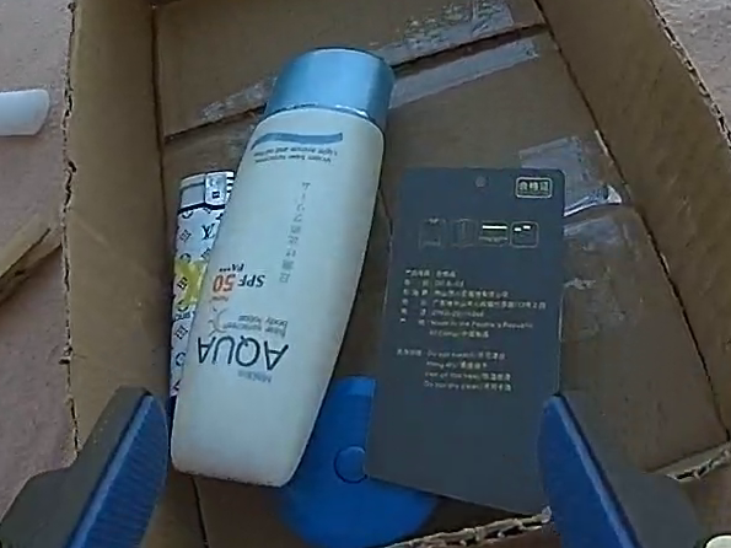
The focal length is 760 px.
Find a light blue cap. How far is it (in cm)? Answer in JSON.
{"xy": [329, 84], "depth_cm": 24.5}
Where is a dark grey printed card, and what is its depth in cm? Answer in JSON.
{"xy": [473, 323], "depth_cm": 20.2}
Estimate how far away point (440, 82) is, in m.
0.270
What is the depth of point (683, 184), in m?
0.195
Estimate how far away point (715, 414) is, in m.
0.190
